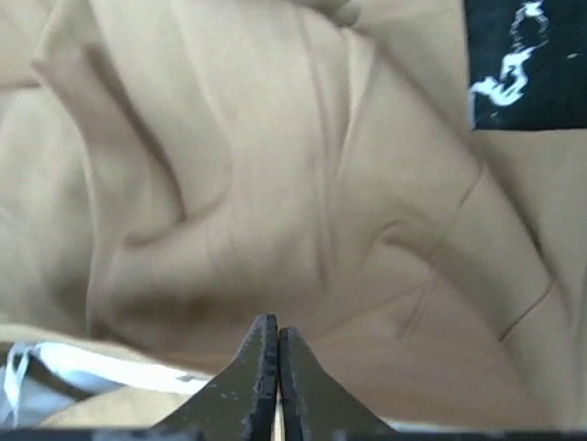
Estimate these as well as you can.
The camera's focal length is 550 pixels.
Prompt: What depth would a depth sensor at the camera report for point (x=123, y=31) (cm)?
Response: 27 cm

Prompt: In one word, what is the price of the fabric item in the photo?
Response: Unknown

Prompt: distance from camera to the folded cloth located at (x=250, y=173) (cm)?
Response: 24 cm

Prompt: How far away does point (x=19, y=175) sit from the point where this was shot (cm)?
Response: 29 cm

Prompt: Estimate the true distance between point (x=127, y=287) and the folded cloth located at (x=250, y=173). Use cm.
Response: 9 cm

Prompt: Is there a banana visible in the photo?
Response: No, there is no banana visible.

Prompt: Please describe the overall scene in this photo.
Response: A wrinkled tan fabric with visible seams fills most of the view. A black rectangular area with irregular white markings appears at the upper right, and white and pale bluish-grey material is visible at the lower left. The dark tips of a gripper extend into the frame from the bottom.

